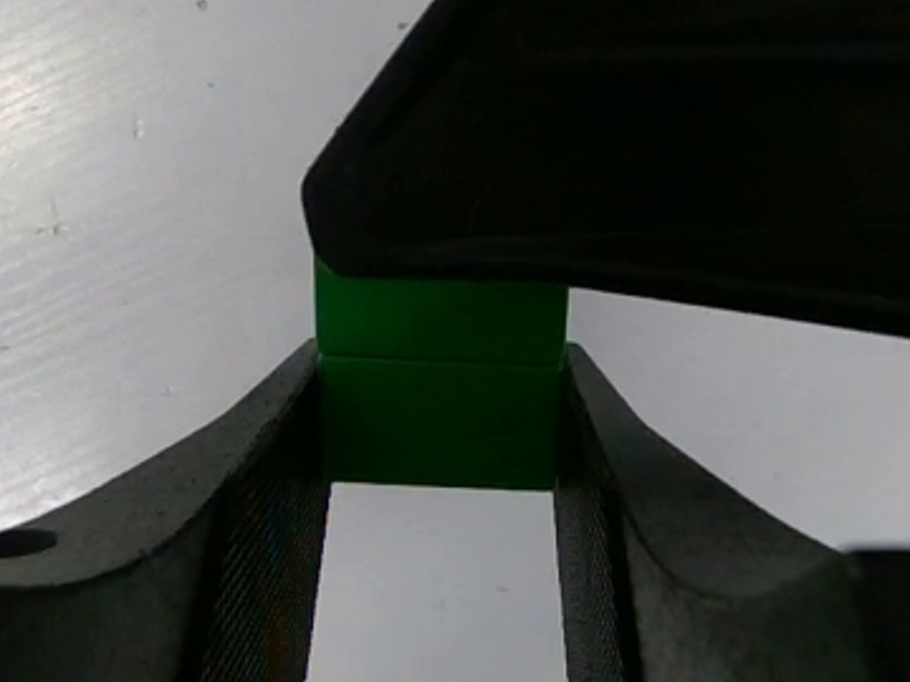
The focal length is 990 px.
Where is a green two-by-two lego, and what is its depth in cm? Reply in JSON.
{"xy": [438, 415], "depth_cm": 13.0}
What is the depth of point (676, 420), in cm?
33.4
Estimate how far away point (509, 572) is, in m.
0.322
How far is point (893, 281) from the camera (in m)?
0.089
